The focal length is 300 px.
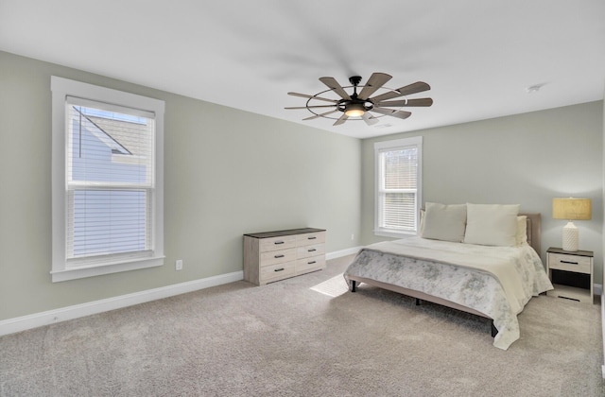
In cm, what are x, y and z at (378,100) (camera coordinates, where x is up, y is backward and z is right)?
(90, -275, 70)

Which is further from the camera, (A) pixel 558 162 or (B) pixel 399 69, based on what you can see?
(A) pixel 558 162

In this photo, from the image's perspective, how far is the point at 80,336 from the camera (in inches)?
101

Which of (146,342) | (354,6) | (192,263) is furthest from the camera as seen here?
(192,263)

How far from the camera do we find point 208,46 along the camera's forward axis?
97.2 inches

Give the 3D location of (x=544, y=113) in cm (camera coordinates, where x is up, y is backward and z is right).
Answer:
(116, -410, 331)

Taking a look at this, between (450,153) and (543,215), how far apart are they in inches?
62.1

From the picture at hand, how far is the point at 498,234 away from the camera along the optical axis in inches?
150

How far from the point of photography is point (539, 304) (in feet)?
10.9

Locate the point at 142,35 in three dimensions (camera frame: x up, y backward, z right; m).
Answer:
(1.26, -2.30, -1.23)

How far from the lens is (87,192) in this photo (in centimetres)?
301

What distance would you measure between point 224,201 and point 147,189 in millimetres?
982

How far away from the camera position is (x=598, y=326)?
2.77m

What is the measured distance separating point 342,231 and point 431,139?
2327mm

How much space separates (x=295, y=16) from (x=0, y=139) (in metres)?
2.69

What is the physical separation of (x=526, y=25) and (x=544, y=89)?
5.41ft

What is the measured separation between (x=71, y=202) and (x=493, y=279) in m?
4.05

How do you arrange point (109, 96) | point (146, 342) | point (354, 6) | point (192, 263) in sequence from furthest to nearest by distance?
point (192, 263)
point (109, 96)
point (146, 342)
point (354, 6)

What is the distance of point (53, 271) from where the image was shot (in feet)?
9.18

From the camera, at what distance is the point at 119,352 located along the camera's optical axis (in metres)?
2.33

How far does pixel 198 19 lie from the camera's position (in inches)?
82.4

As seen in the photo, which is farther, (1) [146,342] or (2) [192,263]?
(2) [192,263]

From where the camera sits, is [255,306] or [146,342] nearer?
[146,342]
